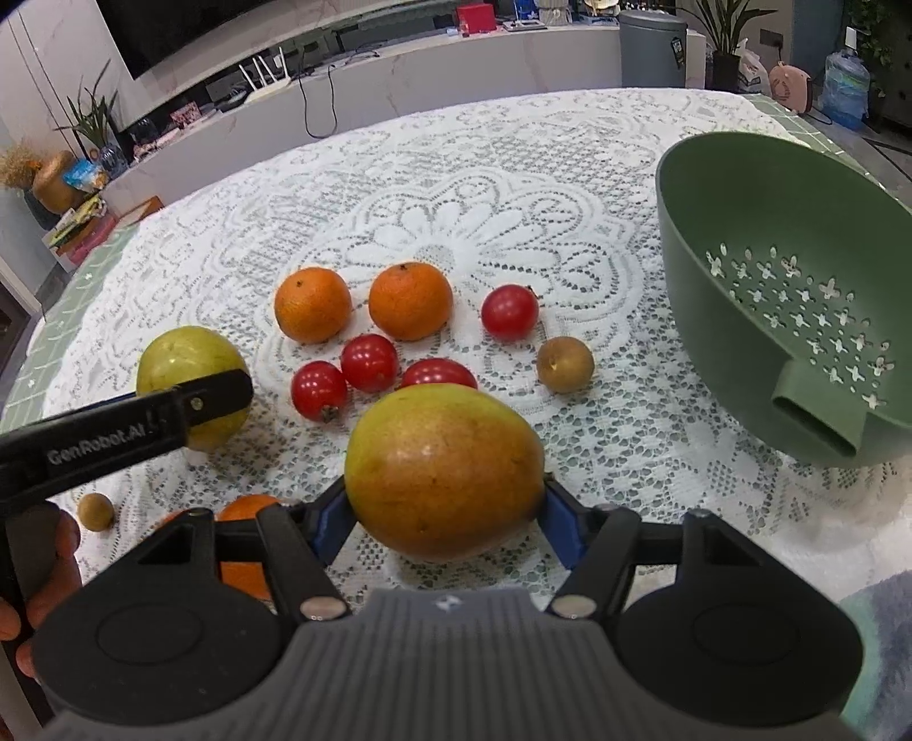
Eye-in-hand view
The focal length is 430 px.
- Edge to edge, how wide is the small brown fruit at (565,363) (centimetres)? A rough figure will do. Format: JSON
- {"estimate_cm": 3}
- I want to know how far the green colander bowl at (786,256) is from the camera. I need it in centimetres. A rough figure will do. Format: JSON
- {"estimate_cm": 21}
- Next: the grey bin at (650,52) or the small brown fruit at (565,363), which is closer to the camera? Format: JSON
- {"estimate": "small brown fruit"}
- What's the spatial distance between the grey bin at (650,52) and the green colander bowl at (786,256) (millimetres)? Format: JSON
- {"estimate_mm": 1401}
